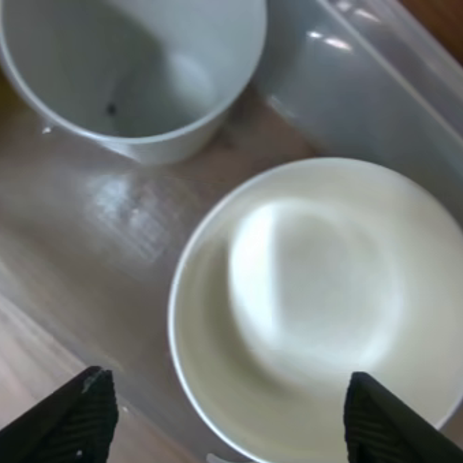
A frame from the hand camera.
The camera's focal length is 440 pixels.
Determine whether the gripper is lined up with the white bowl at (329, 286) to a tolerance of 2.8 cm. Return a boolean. False
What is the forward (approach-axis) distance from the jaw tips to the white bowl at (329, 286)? Depth-wise, along the approach, the white bowl at (329, 286) lies in front of the fingers by 10.9 cm.
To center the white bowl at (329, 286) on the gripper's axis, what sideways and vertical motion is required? To line the gripper up with the white bowl at (329, 286) in its own frame, it should move 4.9 cm right and 3.3 cm down.
